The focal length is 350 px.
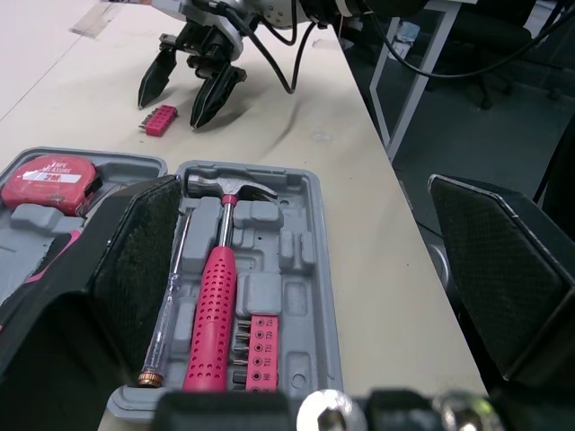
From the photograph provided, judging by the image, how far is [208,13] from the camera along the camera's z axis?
32.4 cm

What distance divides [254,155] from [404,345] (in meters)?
0.219

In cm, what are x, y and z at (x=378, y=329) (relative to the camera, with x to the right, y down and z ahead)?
(5.7, 7.3, 22.1)

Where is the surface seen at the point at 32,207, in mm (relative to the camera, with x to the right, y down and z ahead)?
(-172, -5, 235)

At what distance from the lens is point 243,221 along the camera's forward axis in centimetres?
25.4

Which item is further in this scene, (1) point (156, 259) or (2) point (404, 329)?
(2) point (404, 329)

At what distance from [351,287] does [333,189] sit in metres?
0.112

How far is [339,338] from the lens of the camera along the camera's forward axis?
0.213 m

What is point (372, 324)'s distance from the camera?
22.4cm

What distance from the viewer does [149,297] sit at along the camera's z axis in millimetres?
73

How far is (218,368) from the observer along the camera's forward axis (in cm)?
17.9

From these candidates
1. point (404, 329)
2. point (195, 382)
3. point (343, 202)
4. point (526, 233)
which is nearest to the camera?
point (526, 233)

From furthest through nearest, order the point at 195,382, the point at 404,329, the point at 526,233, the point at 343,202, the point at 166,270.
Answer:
the point at 343,202 > the point at 404,329 > the point at 195,382 > the point at 166,270 > the point at 526,233

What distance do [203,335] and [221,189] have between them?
0.385 ft

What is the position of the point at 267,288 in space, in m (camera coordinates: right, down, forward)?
(-0.012, 0.044, 0.213)

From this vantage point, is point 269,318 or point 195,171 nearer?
point 269,318

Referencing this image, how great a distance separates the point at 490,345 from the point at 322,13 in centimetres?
36.3

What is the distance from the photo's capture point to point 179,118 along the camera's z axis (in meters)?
0.385

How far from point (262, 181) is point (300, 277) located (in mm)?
92

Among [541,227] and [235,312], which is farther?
[235,312]

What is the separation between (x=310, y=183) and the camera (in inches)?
11.47

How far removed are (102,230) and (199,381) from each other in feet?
0.434

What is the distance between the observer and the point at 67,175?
0.831 ft
